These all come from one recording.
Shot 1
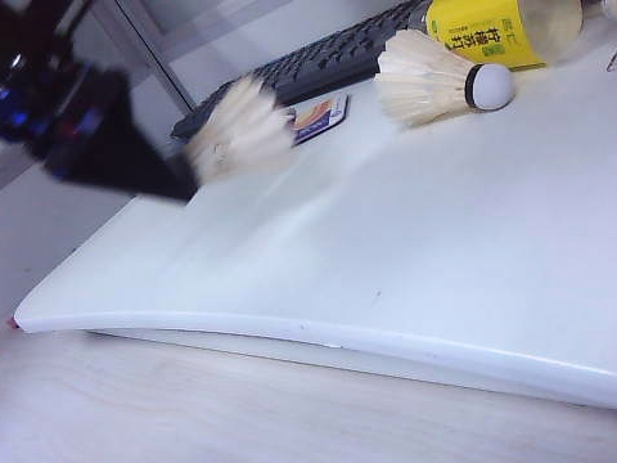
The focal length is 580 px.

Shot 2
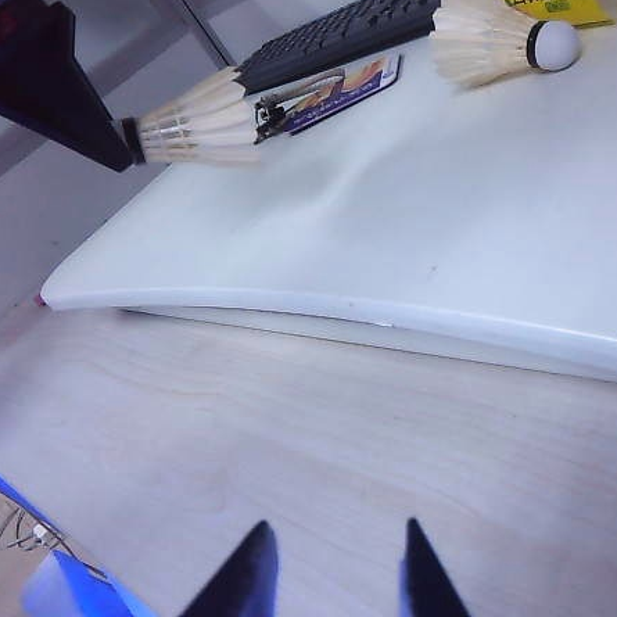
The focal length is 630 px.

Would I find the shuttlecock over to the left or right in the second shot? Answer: right
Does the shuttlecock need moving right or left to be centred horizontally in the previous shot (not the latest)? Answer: left
